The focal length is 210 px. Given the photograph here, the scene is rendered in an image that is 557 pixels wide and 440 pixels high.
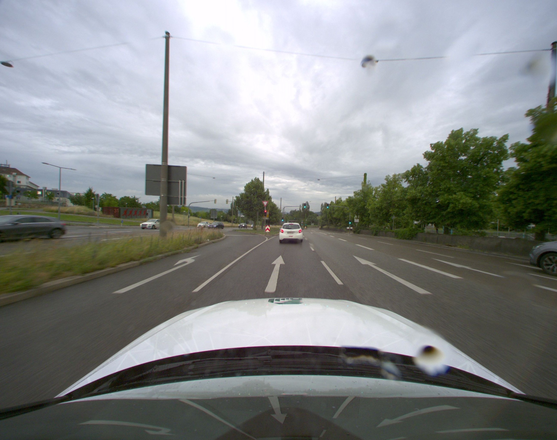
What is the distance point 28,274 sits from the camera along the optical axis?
4704 mm

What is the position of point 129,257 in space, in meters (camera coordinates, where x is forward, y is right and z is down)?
(7.37, -5.40, 1.36)

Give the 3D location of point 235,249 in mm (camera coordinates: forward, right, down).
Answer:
(11465, -2561, 1654)

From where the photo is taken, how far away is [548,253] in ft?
22.2

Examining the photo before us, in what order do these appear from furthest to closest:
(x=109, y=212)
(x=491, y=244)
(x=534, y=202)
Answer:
(x=109, y=212) → (x=491, y=244) → (x=534, y=202)

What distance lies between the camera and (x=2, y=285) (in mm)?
4217

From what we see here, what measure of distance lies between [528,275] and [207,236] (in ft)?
51.2

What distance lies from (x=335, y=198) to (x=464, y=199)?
64594 millimetres

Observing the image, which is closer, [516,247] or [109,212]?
[516,247]

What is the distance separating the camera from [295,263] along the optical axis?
24.4 feet

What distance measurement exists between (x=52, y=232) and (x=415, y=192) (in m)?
26.0

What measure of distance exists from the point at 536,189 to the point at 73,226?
2609cm

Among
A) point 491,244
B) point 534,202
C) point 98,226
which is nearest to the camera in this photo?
point 534,202

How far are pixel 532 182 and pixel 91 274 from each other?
17643 millimetres

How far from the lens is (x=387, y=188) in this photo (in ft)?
91.7

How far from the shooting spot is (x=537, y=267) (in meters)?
7.95

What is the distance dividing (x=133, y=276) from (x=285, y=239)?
9.17m

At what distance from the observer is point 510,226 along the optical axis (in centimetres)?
1165

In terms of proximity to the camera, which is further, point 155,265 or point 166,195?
point 166,195

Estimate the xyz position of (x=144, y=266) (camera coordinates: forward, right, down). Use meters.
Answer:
(7.45, -4.93, 1.68)

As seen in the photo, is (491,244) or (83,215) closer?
(491,244)

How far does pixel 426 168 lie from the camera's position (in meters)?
18.7

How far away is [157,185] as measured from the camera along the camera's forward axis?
12.3 metres
